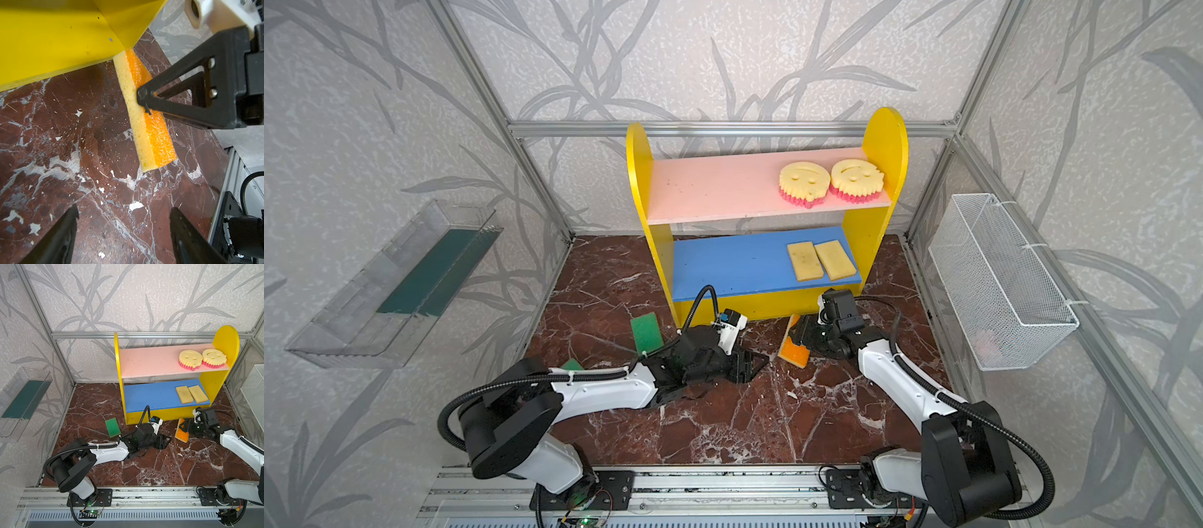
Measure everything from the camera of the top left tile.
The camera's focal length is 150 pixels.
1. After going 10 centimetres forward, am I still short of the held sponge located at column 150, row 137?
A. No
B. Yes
A
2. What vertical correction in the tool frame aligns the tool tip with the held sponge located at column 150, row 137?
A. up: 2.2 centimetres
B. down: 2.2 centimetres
A
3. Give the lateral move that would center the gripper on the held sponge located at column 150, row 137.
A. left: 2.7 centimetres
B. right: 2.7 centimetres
B
